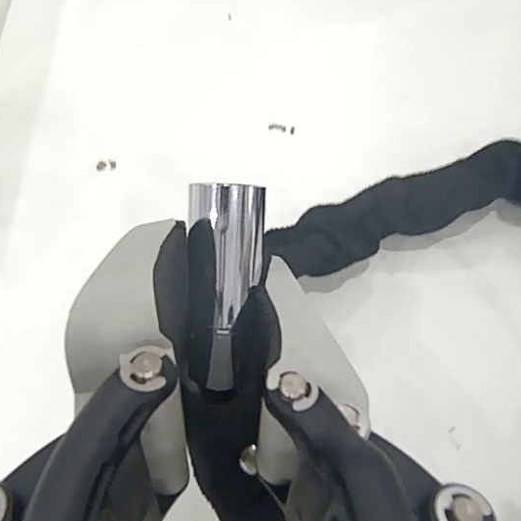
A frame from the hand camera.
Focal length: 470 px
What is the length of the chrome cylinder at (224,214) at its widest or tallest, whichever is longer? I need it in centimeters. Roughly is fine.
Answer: about 5 centimeters
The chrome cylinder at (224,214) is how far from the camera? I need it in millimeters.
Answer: about 116 millimeters
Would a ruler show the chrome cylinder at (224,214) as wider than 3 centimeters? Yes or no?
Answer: no
